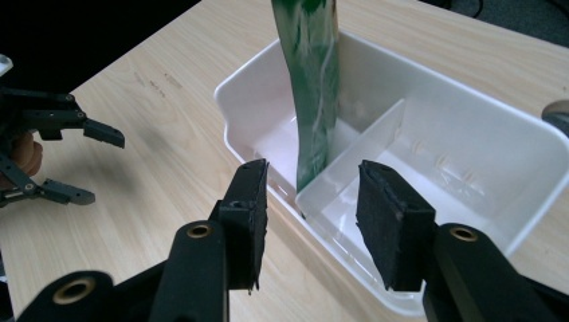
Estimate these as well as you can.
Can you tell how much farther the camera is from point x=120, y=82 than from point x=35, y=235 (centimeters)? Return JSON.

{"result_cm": 11.6}

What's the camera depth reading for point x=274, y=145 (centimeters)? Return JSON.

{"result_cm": 32.6}

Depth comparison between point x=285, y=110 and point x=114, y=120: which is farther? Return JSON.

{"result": "point x=114, y=120"}

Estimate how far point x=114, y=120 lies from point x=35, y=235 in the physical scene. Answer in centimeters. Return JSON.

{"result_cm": 17.2}

